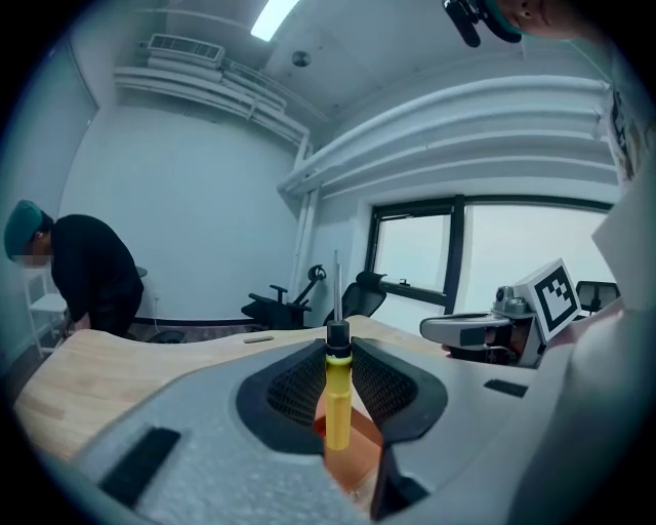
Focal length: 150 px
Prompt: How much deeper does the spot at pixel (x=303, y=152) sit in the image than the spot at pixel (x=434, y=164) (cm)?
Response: 69

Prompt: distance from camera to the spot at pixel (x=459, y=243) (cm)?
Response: 103

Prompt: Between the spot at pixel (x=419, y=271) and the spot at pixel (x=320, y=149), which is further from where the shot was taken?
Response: spot at pixel (x=320, y=149)

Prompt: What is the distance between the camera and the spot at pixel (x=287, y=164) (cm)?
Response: 203

